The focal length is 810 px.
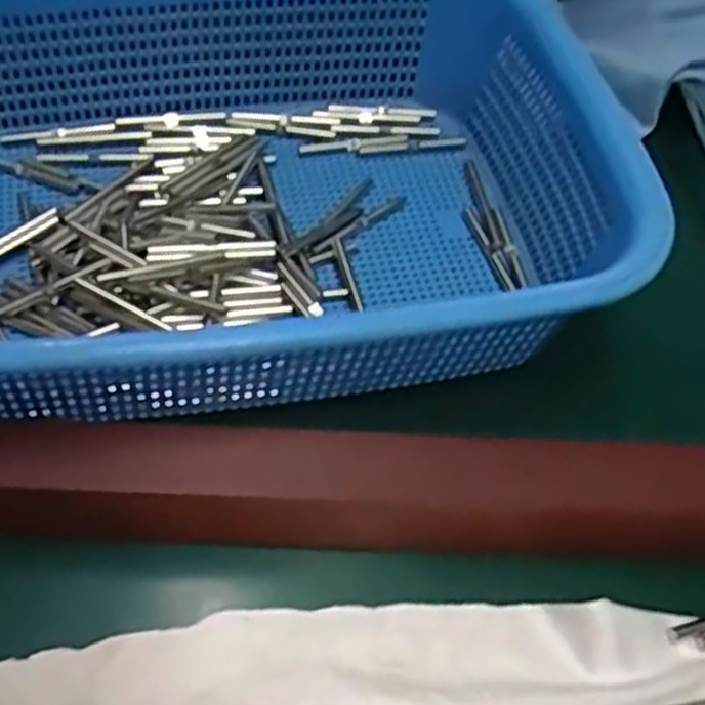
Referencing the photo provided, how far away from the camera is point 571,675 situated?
10.55 inches

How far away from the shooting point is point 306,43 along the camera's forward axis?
39.0cm

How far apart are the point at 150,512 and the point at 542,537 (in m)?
0.133

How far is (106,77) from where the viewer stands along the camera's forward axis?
37.3 centimetres

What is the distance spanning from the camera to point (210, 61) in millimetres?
385

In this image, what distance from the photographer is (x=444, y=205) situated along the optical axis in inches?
15.25

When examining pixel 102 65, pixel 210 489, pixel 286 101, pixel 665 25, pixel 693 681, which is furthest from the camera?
pixel 665 25

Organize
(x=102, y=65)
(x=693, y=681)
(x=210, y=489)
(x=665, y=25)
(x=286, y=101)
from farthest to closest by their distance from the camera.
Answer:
1. (x=665, y=25)
2. (x=286, y=101)
3. (x=102, y=65)
4. (x=693, y=681)
5. (x=210, y=489)

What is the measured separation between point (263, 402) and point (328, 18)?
19.0cm

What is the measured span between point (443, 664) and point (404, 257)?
176 millimetres

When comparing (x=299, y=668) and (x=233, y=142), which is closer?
(x=299, y=668)

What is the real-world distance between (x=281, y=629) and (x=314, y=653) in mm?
13

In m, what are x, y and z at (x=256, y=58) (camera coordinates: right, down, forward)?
(-0.046, -0.138, 0.391)

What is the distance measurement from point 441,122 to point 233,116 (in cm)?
10.2

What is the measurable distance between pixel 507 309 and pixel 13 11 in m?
0.242

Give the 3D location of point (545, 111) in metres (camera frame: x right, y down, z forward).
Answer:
(0.079, -0.100, 0.362)

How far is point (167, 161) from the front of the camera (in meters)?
0.374

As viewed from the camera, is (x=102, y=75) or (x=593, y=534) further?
(x=102, y=75)

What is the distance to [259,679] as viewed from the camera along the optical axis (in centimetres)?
24.9

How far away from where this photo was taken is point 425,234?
375 mm

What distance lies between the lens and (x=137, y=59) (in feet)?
1.227

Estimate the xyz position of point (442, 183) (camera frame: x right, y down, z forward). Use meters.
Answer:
(0.041, -0.078, 0.395)
